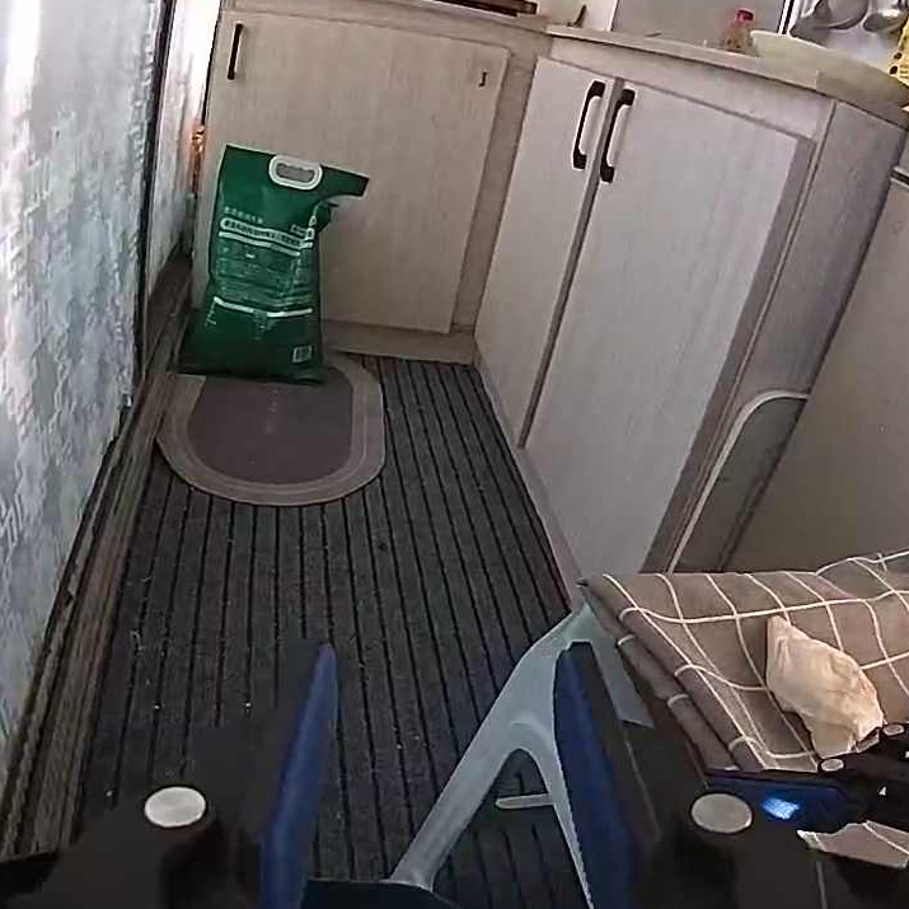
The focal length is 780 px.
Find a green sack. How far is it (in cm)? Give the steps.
Pixel: (256, 323)
Opposite edges: (251, 377), (297, 159)
Apparent size = √((297 − 251)² + (377 − 159)²) = 223 px
Physical size ≈ 41.3 cm
Distance from the camera = focal length × physical size / apparent size = 780 × 41.3 / 223 = 144.5 cm
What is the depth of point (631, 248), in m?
0.920
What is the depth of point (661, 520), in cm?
79.9
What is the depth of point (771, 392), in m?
0.705
